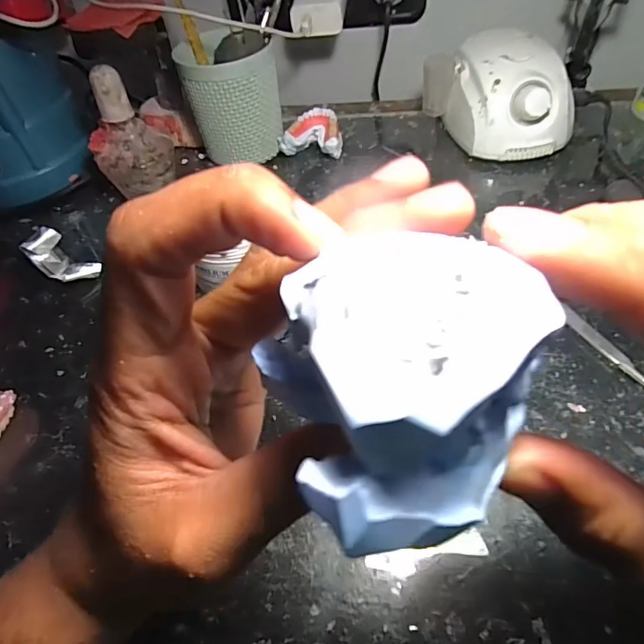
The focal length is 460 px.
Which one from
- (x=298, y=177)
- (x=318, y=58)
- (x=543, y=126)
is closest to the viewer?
(x=543, y=126)

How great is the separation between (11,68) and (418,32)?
444 mm

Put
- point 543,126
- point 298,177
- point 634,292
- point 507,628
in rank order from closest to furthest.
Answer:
1. point 634,292
2. point 507,628
3. point 543,126
4. point 298,177

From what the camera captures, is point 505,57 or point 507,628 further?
point 505,57

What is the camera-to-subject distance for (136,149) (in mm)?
436

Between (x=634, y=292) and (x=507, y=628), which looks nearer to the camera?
(x=634, y=292)

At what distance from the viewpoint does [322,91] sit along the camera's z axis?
1.924 ft

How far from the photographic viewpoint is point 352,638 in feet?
0.726

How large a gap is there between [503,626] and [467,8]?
62.1 cm

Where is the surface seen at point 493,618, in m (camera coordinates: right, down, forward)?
(0.083, 0.143, 0.222)

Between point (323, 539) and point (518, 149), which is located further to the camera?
point (518, 149)

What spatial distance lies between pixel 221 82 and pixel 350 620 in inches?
16.91

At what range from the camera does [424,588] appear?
0.764 ft

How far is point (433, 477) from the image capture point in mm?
67

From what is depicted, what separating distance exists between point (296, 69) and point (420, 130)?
0.183 metres

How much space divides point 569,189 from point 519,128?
0.241ft

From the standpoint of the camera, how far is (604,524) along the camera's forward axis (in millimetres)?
90

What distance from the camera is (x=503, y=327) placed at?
0.061 m

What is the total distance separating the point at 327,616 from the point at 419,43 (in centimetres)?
61.1

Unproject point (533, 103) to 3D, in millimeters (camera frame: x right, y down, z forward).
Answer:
(193, -200, 418)

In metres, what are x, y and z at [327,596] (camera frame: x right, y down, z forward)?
(0.003, 0.140, 0.234)

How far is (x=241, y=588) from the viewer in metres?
0.239

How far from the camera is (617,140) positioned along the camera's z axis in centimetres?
47.1
